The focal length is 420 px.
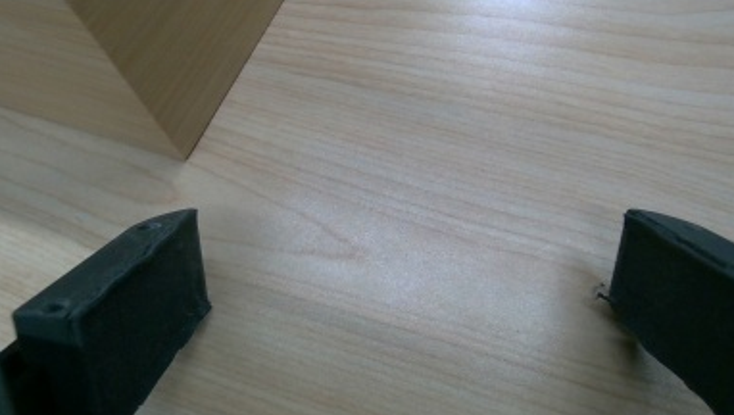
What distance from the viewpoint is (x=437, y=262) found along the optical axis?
0.330ft

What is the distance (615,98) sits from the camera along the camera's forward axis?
12.0 centimetres

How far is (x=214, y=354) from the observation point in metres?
0.092

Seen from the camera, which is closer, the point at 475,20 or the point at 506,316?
the point at 506,316

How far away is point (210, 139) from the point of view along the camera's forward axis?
0.117 meters

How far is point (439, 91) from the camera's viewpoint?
0.402ft

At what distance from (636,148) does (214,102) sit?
0.389 feet

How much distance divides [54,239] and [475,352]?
0.105 metres

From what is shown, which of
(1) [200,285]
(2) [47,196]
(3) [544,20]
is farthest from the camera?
(3) [544,20]

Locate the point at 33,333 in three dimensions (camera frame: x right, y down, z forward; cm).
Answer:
(-4.1, 1.5, 5.2)

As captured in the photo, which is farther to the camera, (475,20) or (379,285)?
(475,20)

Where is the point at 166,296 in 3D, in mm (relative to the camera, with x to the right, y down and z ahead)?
(-34, 15, 71)

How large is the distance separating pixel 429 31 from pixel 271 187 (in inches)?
2.84

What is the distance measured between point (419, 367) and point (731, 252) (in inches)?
2.33

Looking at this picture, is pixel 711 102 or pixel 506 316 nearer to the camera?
pixel 506 316

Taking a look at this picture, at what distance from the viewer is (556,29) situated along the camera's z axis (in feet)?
0.435

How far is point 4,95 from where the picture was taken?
0.113 meters

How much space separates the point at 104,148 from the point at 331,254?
0.071 meters

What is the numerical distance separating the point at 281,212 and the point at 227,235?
1.4 centimetres

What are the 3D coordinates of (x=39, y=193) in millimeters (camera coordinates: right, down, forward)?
(-86, -4, 110)

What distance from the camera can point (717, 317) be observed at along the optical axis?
6.1cm

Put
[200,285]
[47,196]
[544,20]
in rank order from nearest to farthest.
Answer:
[200,285]
[47,196]
[544,20]

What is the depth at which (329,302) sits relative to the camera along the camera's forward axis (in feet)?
0.318
